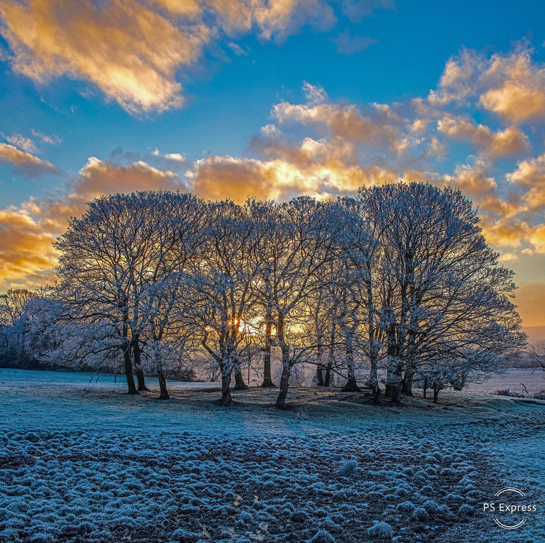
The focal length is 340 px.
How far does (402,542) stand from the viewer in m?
5.64

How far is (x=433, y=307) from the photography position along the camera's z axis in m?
21.2

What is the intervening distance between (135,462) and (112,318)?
14.5 metres

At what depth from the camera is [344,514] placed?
6.64m

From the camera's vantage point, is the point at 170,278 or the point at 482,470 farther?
the point at 170,278

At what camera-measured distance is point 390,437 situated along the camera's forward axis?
13633mm

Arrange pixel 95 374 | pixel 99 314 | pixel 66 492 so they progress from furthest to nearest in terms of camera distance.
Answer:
pixel 95 374
pixel 99 314
pixel 66 492

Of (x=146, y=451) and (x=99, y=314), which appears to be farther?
(x=99, y=314)

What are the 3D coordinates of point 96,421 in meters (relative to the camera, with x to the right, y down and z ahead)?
(-7.04, 6.00, 13.48)

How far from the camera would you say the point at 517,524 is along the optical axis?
20.0ft

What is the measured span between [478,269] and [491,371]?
608 centimetres

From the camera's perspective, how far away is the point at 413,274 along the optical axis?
20.4m

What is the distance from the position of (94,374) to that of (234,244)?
118 ft

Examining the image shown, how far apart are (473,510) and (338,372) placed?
38.7 ft

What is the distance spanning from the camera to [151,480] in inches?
305

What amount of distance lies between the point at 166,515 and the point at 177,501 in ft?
1.96

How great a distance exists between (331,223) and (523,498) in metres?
14.5

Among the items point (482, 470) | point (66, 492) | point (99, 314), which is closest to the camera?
point (66, 492)

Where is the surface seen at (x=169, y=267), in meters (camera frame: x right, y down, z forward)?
(-6.97, -0.29, 22.83)

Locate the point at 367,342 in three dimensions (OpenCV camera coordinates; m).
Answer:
(5.71, 4.27, 20.22)

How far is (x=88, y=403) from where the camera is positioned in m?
18.7

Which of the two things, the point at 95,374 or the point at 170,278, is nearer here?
the point at 170,278

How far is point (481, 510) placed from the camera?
688 centimetres
